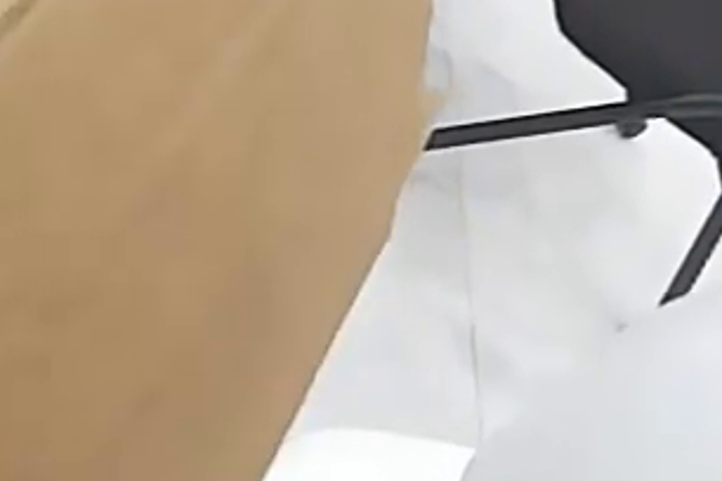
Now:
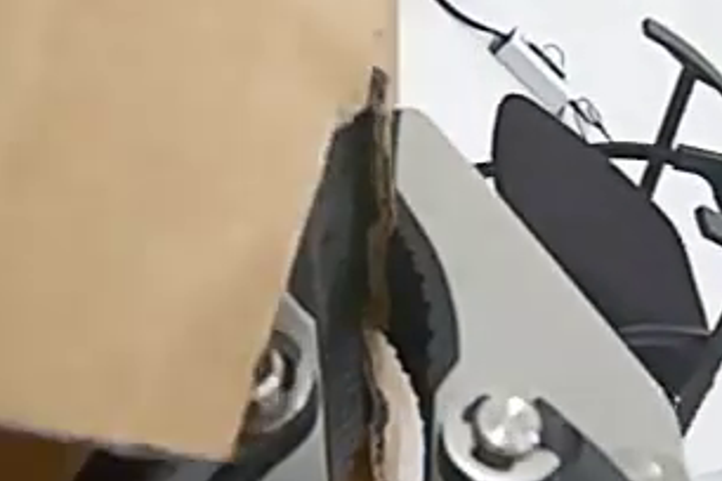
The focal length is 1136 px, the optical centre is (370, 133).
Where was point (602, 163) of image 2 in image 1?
out of view
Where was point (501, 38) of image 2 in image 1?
out of view
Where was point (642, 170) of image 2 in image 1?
out of view
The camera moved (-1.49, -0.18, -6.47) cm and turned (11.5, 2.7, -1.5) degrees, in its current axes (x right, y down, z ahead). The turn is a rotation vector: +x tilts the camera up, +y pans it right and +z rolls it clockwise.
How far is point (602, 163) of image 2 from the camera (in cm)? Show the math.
Same point in image 1: out of view, so can't triangulate
Estimated depth ≈ 190.9 cm
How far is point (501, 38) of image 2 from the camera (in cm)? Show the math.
Same point in image 1: out of view, so can't triangulate
Estimated depth ≈ 314.8 cm
